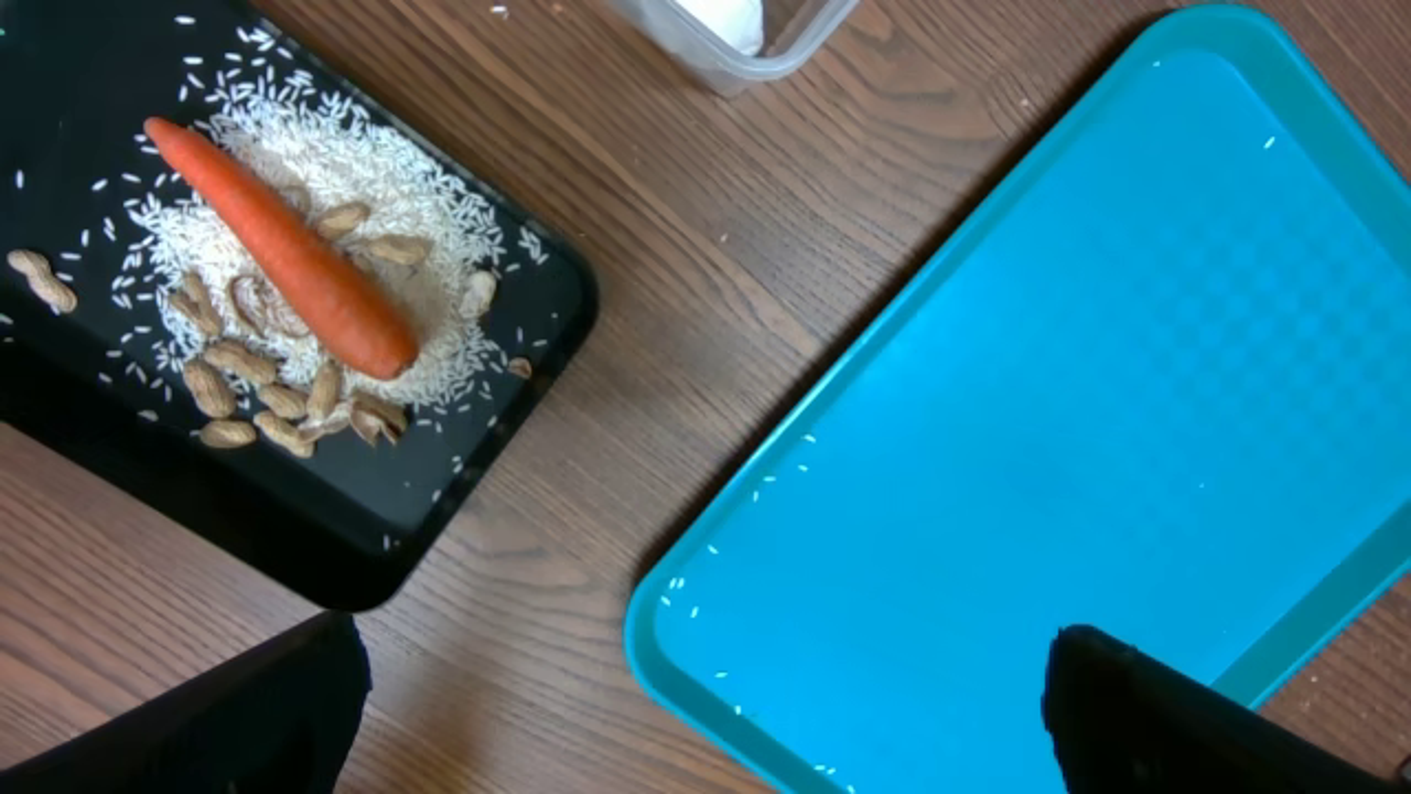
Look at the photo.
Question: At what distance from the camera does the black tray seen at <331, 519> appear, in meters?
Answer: It's about 0.328 meters away.

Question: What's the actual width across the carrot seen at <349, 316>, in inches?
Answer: Just about 0.9 inches.

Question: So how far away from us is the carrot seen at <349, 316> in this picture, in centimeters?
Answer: Roughly 27.7 centimeters from the viewpoint.

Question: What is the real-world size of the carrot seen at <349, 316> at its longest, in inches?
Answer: It measures roughly 5.1 inches.

